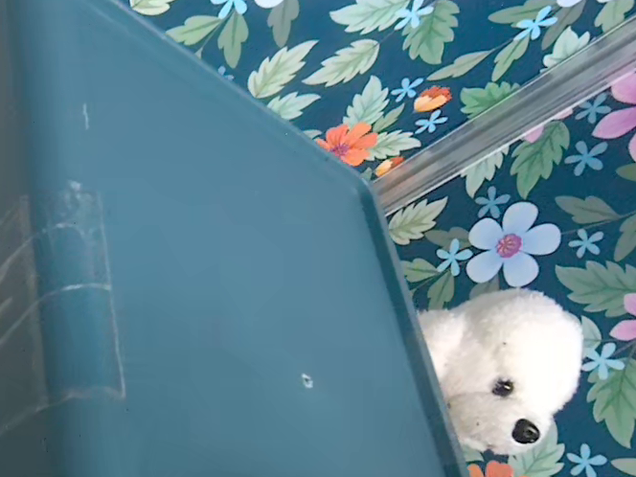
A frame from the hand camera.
Give me the depth of the spot at (495, 337).
[a] 2.389 m [b] 1.197 m [c] 0.600 m [d] 4.769 m
c
Please tell me the depth of the spot at (437, 140) as seen from the camera.
[a] 1.294 m [b] 0.903 m
b
How far away from the viewer does the spot at (249, 5) sit?
[a] 0.079 m [b] 0.640 m [c] 0.319 m [d] 0.159 m
b
